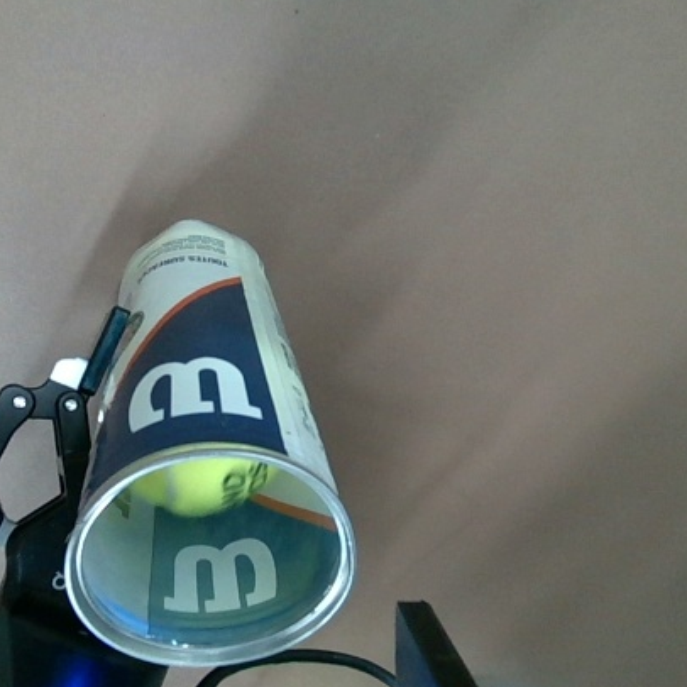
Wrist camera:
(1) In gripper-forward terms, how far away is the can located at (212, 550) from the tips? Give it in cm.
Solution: 4cm
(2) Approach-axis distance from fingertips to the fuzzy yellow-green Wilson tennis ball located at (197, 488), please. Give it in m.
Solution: 0.05m
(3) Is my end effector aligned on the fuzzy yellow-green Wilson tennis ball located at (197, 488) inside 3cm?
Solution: Yep
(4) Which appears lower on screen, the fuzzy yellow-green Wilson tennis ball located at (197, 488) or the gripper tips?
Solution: The gripper tips
